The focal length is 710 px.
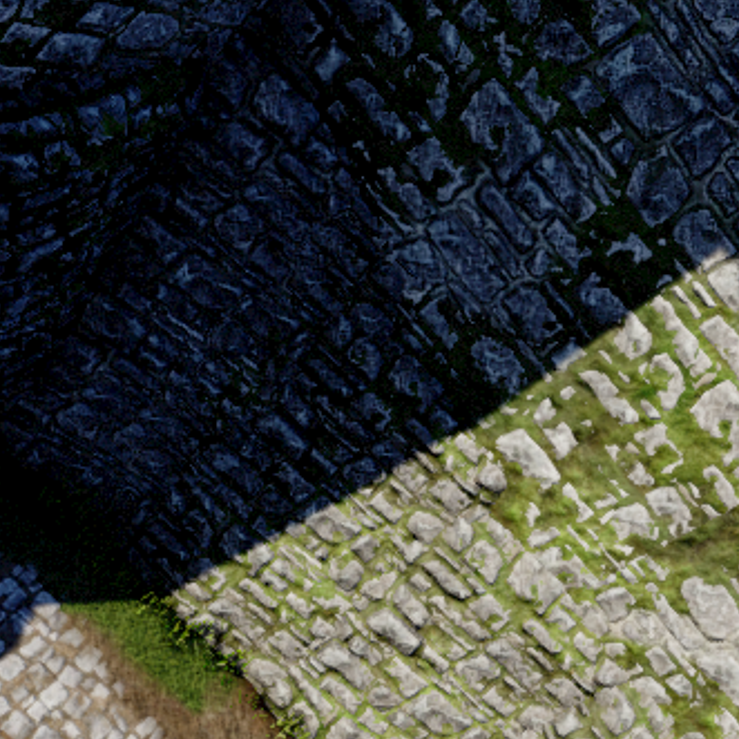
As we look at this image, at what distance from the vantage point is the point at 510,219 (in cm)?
954

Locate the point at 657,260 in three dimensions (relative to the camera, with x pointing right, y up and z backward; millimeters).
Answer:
(3787, 1407, -9103)

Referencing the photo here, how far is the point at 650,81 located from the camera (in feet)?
28.0

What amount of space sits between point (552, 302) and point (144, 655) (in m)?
7.99

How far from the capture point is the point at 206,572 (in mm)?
11540

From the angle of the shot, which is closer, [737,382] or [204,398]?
[737,382]

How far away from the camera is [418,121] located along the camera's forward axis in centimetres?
952

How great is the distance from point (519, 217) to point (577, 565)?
5.42m

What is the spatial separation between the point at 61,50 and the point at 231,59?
110 inches

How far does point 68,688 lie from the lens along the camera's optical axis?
9.85 m

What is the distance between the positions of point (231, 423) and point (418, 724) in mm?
5996

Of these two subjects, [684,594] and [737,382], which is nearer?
[737,382]

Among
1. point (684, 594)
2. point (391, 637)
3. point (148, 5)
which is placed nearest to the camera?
point (148, 5)

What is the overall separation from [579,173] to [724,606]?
681 cm

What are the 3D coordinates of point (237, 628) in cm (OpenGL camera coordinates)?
(-214, -434, -1191)

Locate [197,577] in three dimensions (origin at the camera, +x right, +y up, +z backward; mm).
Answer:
(-2703, -3367, -11589)

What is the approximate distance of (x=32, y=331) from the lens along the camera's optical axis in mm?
9809

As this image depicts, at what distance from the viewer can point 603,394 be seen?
32.3 feet

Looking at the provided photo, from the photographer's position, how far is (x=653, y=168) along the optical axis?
880 centimetres

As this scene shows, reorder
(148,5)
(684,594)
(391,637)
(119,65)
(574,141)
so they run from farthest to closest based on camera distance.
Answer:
(391,637), (684,594), (574,141), (119,65), (148,5)

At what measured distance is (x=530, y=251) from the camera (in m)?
9.57

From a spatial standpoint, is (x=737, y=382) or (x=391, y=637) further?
(x=391, y=637)

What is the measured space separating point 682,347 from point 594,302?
132cm
